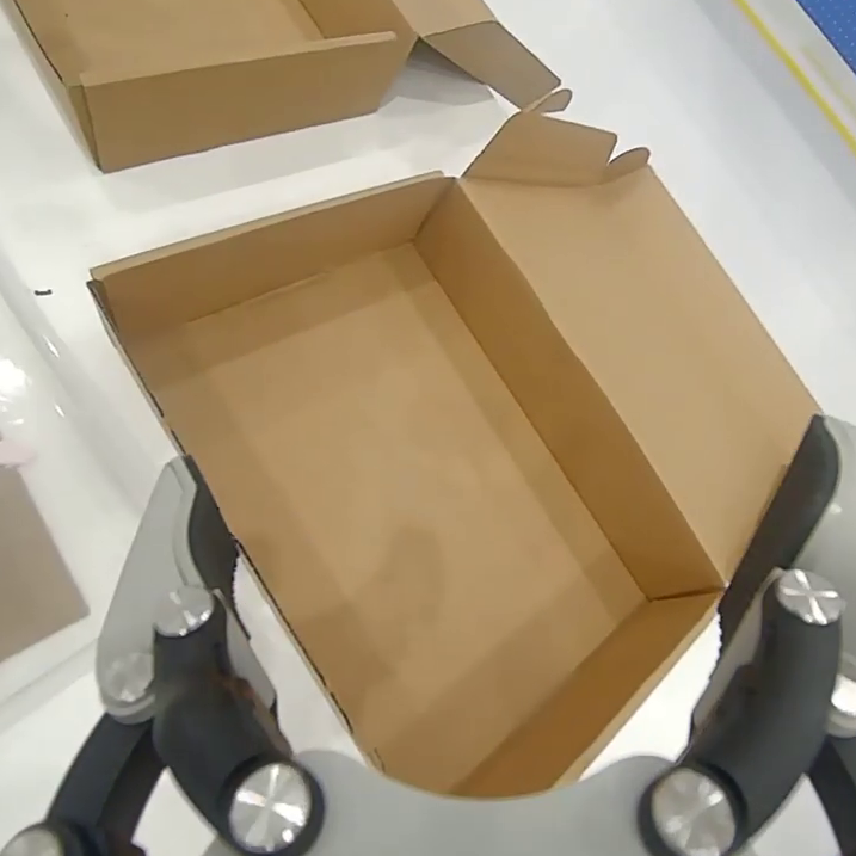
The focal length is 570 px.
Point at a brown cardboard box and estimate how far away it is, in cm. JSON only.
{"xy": [490, 422], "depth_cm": 38.9}
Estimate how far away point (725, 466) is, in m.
0.41
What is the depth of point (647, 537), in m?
0.37
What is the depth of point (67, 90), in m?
0.28
